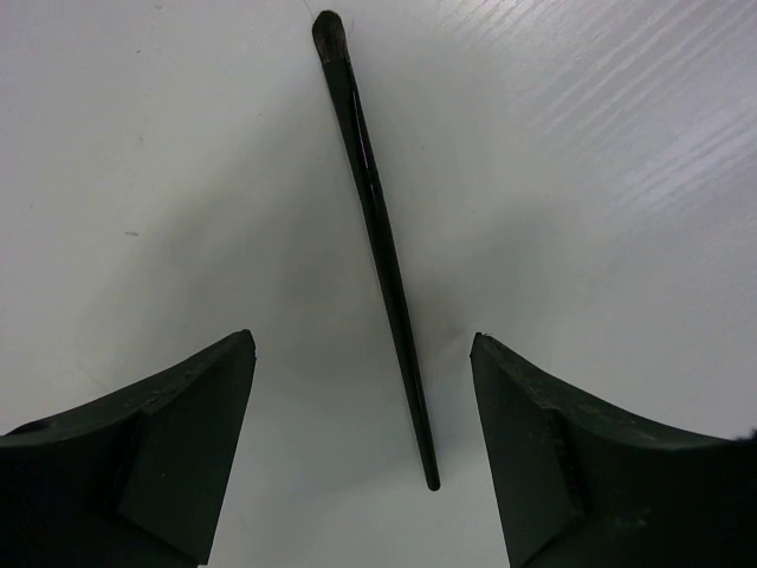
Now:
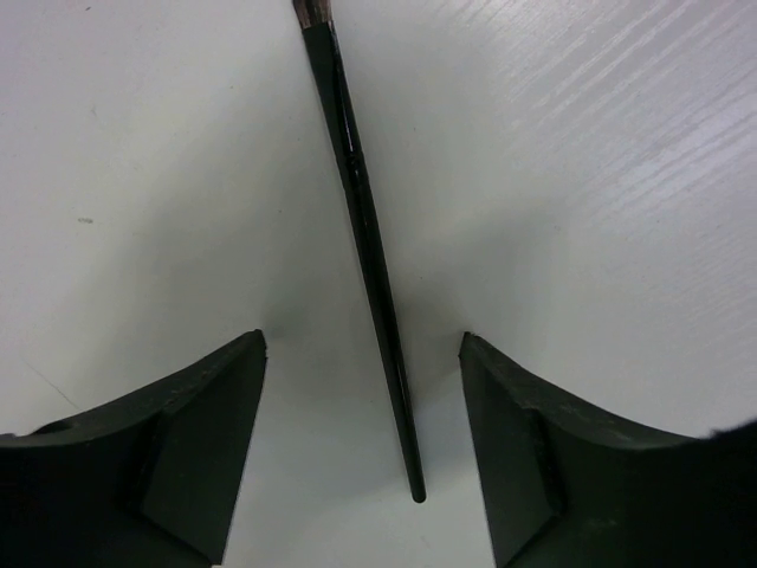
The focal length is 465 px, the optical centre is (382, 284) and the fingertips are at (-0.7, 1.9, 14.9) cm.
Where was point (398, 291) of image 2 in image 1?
[411, 292]
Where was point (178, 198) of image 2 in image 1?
[207, 209]
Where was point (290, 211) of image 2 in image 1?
[311, 220]
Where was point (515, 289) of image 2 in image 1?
[519, 287]
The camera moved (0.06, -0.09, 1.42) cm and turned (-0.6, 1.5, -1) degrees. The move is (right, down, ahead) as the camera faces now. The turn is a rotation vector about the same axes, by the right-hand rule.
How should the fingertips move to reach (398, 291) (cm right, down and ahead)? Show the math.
Match in image 1: (411, 292)
Lens distortion: small
Without the rotation = (411, 292) rotated by (0.6, -1.5, 1) degrees = (399, 288)
Disparity in y = 288 - 291 = -3 px, too small to triangulate
Depth by eye: about 14.5 cm
Right of the camera = (x - centre x) * depth / focal length = (398 - 382) * 14.5 / 465 = 0.5 cm
Down from the camera = (y - centre y) * depth / focal length = (291 - 284) * 14.5 / 465 = 0.2 cm
From the fingertips = (right, down, depth) - fingertips = (0.5, 0.2, 14.5) - (-0.7, 1.9, 14.9) = (1.2, -1.7, -0.4) cm
Between the fingers? maybe
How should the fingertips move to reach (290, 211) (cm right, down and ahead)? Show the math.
Match in image 1: (311, 220)
Lens distortion: small
Without the rotation = (311, 220) rotated by (0.6, -1.5, 1) degrees = (300, 213)
Disparity in x = 300 - 290 = 10 px
Pixels from centre = 300 - 382 = -82 px
Depth = (focal length * move right - pixels from centre * move ahead) / disparity = (465 * 0.06 - (-82) * 1.42) / 10 = (27.9 - (-116.44)) / 10 = 144.34 / 10 = 14.4 cm
Right of the camera = (x - centre x) * depth / focal length = (290 - 382) * 14.4 / 465 = -2.8 cm
Down from the camera = (y - centre y) * depth / focal length = (211 - 284) * 14.4 / 465 = -2.3 cm
From the fingertips = (right, down, depth) - fingertips = (-2.8, -2.3, 14.4) - (-0.7, 1.9, 14.9) = (-2.1, -4.2, -0.5) cm
Between the fingers? no
